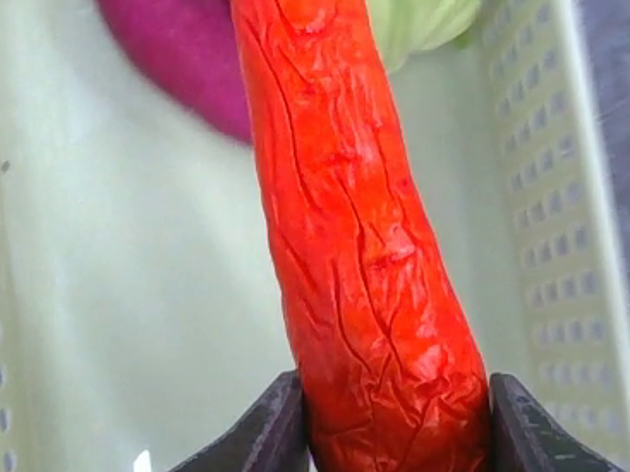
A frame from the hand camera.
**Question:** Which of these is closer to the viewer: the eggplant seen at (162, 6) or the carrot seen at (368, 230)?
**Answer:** The carrot.

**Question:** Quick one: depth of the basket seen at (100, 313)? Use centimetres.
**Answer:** About 29.0cm.

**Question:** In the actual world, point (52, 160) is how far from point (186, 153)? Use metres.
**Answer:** About 0.050m.

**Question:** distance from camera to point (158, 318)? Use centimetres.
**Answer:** About 29.0cm.

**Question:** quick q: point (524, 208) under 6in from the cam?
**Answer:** No.

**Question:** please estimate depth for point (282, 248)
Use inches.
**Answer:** About 5.1in.

